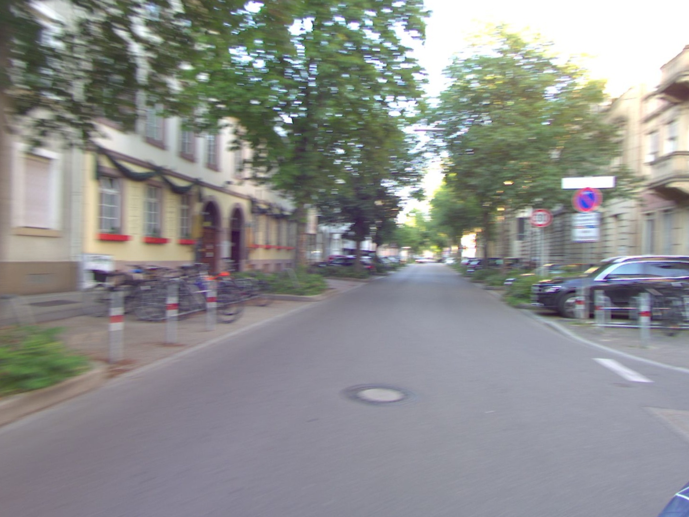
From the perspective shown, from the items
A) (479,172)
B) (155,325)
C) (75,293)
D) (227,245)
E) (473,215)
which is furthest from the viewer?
(473,215)

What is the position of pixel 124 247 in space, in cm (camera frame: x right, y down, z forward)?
(-763, -39, 1585)

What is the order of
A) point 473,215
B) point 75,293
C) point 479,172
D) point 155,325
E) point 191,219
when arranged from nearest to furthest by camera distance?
point 155,325, point 75,293, point 479,172, point 191,219, point 473,215

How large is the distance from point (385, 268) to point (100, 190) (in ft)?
102

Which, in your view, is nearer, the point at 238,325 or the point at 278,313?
the point at 238,325

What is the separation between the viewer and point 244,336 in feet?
28.0

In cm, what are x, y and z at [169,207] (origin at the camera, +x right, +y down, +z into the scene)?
(-707, -200, 1859)

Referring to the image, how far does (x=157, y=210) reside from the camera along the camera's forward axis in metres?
18.0

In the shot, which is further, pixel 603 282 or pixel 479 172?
pixel 479 172

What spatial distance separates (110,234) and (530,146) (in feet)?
46.9

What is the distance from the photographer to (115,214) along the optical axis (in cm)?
1560

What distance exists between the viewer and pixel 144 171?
54.1 feet

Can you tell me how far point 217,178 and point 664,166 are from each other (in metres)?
18.7

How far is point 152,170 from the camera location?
679 inches

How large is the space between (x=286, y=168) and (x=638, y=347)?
10.8m

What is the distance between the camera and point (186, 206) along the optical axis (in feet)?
66.5

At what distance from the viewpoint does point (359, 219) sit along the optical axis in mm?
29293

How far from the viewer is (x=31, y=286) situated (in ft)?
39.1

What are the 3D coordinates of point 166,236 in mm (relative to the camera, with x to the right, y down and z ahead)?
(-7109, -859, 18328)

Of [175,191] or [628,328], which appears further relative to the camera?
[175,191]

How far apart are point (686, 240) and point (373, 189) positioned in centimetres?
1597

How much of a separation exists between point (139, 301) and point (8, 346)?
4839 millimetres

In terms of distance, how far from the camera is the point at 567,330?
10.7 metres
